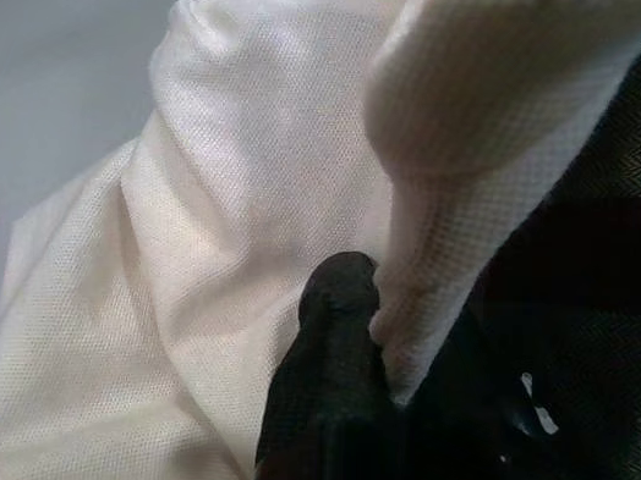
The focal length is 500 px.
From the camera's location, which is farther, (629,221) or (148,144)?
(148,144)

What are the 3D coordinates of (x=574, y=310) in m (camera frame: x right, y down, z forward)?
(0.040, 0.011, 0.075)

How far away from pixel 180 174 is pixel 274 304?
0.035 meters

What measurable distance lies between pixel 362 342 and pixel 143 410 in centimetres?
6.6

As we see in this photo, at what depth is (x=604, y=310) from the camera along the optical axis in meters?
0.072

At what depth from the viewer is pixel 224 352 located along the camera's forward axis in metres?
0.102

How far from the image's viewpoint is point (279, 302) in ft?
0.339

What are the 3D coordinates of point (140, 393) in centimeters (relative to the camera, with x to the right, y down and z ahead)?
(-3.9, 3.4, 10.8)

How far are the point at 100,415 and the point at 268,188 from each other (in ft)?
0.198

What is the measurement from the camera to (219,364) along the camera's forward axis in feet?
0.333

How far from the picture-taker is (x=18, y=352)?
0.361 feet

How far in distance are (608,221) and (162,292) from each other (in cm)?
8.6

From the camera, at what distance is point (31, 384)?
0.109m

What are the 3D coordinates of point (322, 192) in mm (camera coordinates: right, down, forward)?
(0, -10, 101)

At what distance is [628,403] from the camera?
0.071 meters

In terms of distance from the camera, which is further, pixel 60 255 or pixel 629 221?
pixel 60 255

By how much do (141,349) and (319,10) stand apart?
0.267 ft

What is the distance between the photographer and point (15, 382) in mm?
109

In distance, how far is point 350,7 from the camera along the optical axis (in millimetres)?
95

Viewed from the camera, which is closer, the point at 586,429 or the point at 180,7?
the point at 586,429
